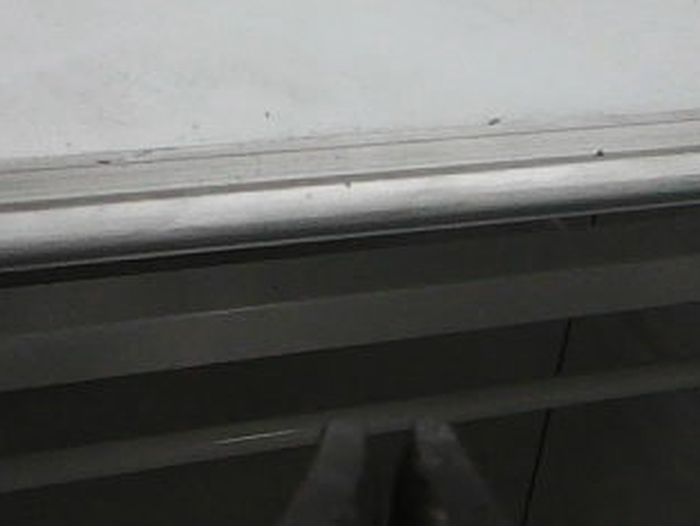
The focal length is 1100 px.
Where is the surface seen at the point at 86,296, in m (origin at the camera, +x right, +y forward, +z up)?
(-0.052, 0.219, -0.006)

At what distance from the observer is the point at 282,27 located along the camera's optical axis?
22.7 cm

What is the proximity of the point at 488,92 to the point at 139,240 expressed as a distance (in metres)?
0.081

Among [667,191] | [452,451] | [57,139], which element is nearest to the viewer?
[452,451]

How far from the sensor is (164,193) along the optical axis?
22.0cm

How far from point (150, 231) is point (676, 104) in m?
0.121

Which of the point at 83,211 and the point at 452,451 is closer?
the point at 452,451

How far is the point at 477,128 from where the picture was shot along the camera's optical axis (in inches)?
9.35

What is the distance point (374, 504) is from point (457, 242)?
14.7cm

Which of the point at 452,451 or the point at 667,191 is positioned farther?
the point at 667,191

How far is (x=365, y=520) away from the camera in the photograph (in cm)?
9.2

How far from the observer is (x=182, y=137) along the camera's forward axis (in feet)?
0.728

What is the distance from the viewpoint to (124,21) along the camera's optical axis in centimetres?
22.0

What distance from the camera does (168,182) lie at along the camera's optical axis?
0.724 ft

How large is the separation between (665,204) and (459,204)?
4.9cm

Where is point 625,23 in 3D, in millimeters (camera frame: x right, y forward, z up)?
(63, 246, 54)

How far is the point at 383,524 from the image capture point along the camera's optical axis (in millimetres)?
101

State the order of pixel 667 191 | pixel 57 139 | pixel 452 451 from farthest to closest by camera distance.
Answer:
pixel 667 191, pixel 57 139, pixel 452 451

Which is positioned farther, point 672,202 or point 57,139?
point 672,202

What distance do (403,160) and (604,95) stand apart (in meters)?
0.050

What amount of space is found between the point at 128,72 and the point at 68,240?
3.5cm

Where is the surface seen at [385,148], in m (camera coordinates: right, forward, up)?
(0.008, 0.233, 0.024)

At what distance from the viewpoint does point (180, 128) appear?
0.728 feet
